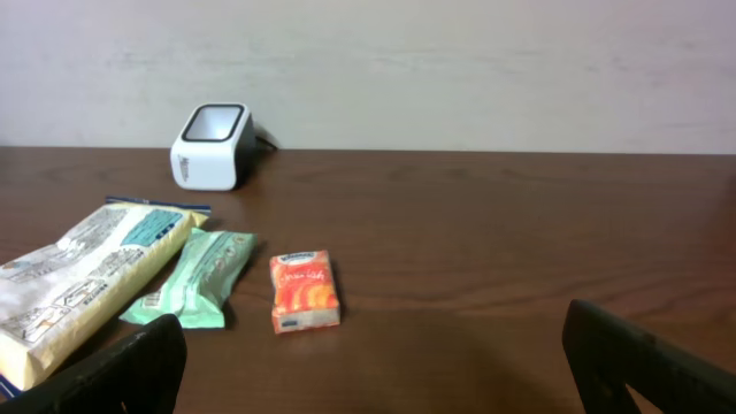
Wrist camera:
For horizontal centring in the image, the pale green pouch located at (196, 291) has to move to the right.
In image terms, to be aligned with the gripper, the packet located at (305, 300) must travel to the right.
